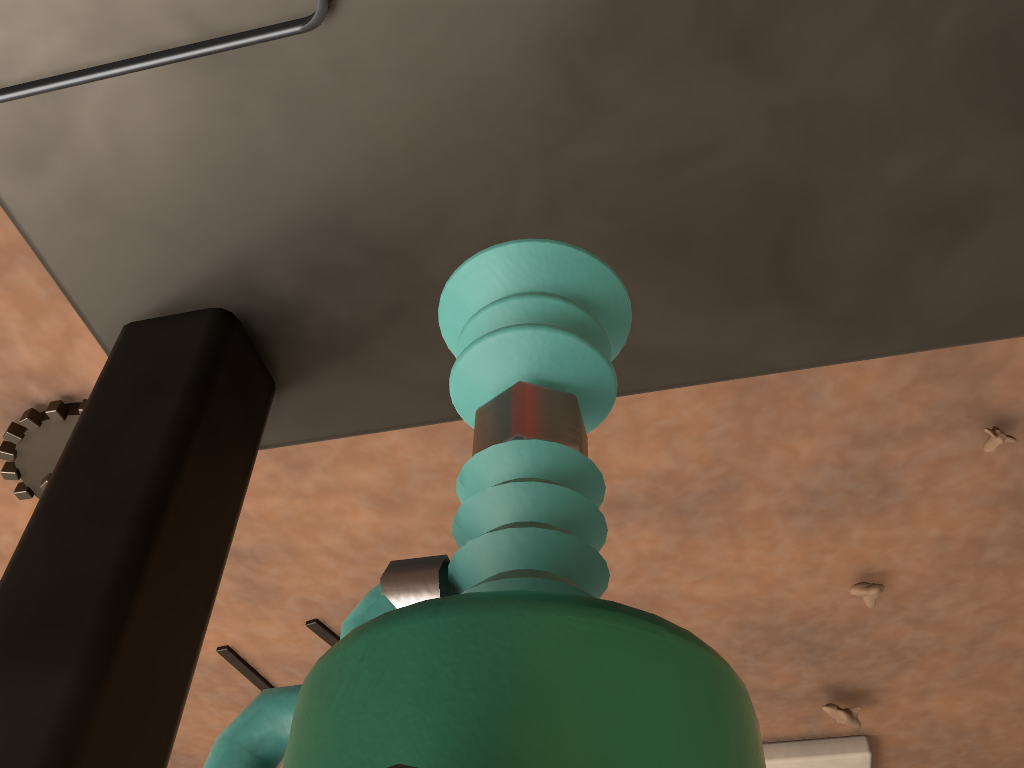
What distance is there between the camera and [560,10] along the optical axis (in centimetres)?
28.5

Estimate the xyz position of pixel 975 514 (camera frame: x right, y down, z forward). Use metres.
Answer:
(0.837, 0.236, 1.740)

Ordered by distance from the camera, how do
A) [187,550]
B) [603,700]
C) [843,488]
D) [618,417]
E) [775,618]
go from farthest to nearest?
[775,618]
[843,488]
[618,417]
[187,550]
[603,700]

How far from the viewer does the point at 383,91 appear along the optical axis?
30.4 centimetres

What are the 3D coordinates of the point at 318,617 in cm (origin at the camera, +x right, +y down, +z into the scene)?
(-40.9, 49.3, 203.3)

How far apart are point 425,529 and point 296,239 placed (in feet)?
4.938

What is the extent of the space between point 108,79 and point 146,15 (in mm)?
27

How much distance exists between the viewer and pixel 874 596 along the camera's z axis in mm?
1848

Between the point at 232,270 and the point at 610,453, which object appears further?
the point at 610,453

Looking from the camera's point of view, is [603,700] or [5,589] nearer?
[603,700]

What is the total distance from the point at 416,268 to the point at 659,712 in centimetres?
29.6

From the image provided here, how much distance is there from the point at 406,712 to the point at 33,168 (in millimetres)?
318

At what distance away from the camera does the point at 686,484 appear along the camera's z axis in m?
1.702

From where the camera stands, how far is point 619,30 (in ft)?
0.947

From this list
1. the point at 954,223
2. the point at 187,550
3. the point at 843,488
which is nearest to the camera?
the point at 187,550

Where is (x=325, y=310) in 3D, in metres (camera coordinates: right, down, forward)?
(-0.071, -0.028, 0.368)

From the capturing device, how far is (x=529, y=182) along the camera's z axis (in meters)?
0.326

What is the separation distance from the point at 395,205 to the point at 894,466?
1508 millimetres

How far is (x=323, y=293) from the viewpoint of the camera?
14.25 inches

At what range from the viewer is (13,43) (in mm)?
296

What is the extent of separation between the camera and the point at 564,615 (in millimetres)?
70

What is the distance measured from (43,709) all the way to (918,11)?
12.26 inches
